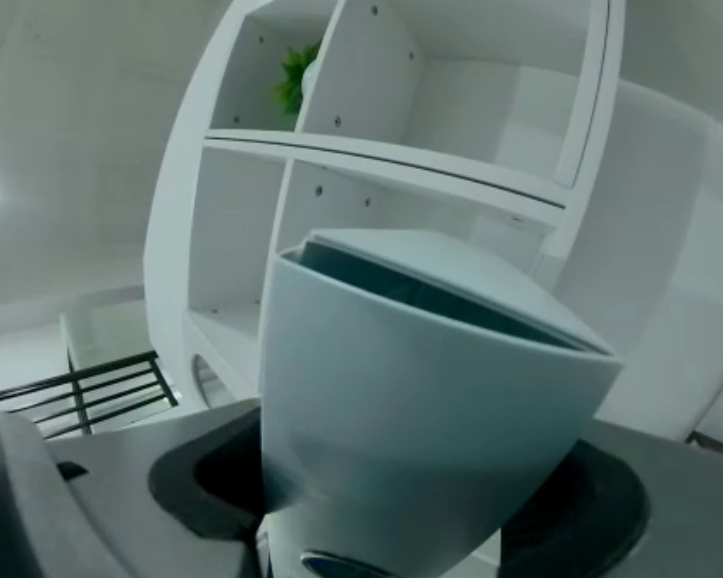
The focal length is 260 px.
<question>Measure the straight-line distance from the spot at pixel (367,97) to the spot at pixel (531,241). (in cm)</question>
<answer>approx 34.1 centimeters</answer>
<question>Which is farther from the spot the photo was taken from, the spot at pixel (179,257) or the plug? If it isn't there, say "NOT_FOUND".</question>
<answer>NOT_FOUND</answer>
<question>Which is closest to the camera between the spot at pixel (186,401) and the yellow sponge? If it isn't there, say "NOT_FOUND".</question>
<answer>NOT_FOUND</answer>
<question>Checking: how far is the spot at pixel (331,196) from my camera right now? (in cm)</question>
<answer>It's 39.0 centimeters away.</answer>
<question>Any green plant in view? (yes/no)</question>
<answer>yes</answer>
